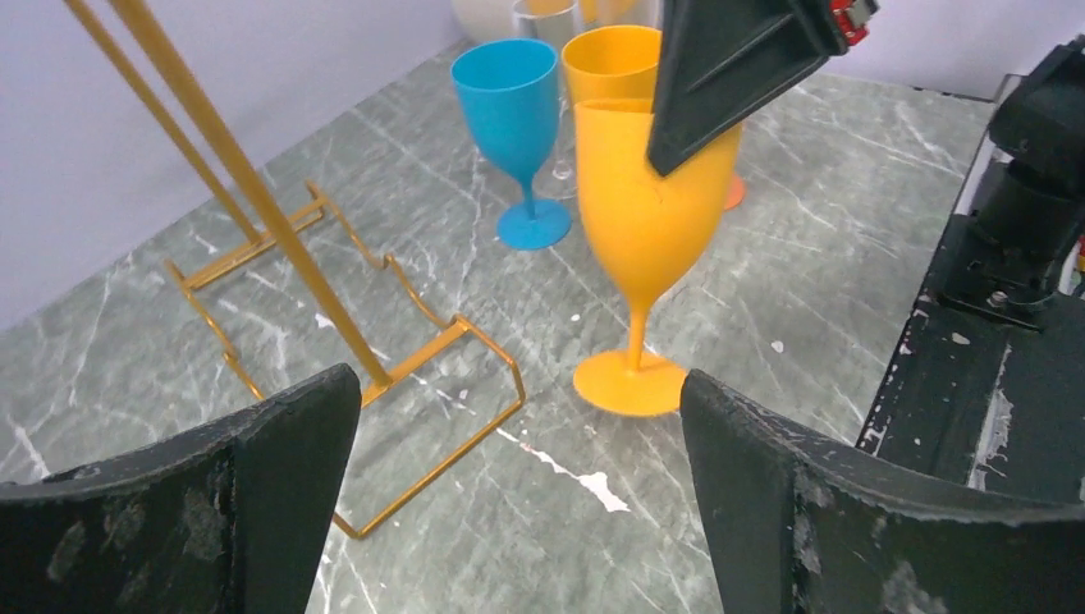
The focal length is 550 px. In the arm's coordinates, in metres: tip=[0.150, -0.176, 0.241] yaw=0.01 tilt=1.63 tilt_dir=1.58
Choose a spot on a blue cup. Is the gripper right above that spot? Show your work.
Blue cup: at (507, 70)
Where the gripper would land: (571, 607)
Gap right in the image ≈ -0.035 m
Gap up in the image ≈ 0.373 m
Image right, in the arm's axes = (cos(yaw), sin(yaw)) = (cos(0.01), sin(0.01)) = (1.000, 0.010)
Image up, in the arm's axes = (-sin(yaw), cos(yaw)) = (-0.010, 1.000)
Move = gap right · image right + gap up · image up = -0.035 · (1.000, 0.010) + 0.373 · (-0.010, 1.000) = (-0.039, 0.373) m
Goal = tip + move = (0.150, -0.176) + (-0.039, 0.373) = (0.111, 0.197) m
Distance to move = √((-0.039)² + 0.373²) = 0.375 m
Lined up (within 0.02 m)? 0.375 ≥ 0.02, so no
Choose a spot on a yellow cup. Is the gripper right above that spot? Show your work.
Yellow cup: at (612, 56)
Where the gripper would land: (571, 607)
Gap right in the image ≈ 0.053 m
Gap up in the image ≈ 0.375 m
Image right, in the arm's axes = (cos(yaw), sin(yaw)) = (cos(0.01), sin(0.01)) = (1.000, 0.010)
Image up, in the arm's axes = (-sin(yaw), cos(yaw)) = (-0.010, 1.000)
Move = gap right · image right + gap up · image up = 0.053 · (1.000, 0.010) + 0.375 · (-0.010, 1.000) = (0.049, 0.376) m
Goal = tip + move = (0.150, -0.176) + (0.049, 0.376) = (0.199, 0.200) m
Distance to move = √(0.049² + 0.376²) = 0.379 m
Lined up (within 0.02 m)? 0.379 ≥ 0.02, so no
